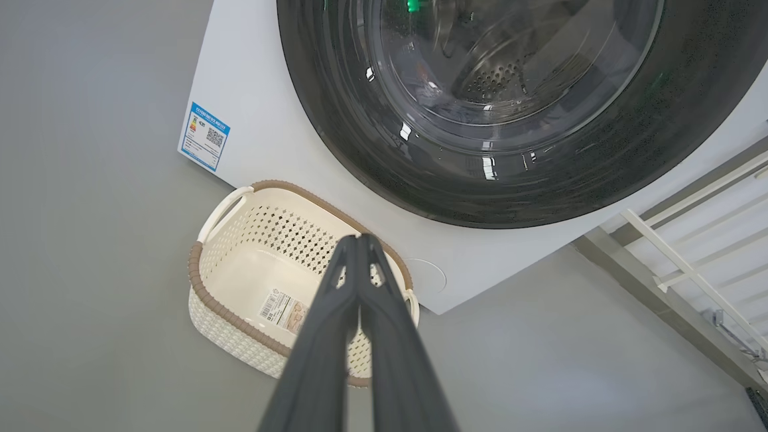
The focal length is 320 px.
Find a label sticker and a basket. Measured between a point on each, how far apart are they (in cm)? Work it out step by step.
Label sticker: pixel (207, 131), depth ≈ 49.8 cm
Basket: pixel (263, 248), depth ≈ 53.2 cm
Gap across the image ≈ 20.3 cm
Depth gap = 53.2 - 49.8 = 3.4 cm
Total distance = √(gap across the image² + depth gap²) = √(20.3² + 3.4²) = 20.6 cm
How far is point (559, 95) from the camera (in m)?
0.367
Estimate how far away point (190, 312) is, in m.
0.392
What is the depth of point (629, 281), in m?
1.354
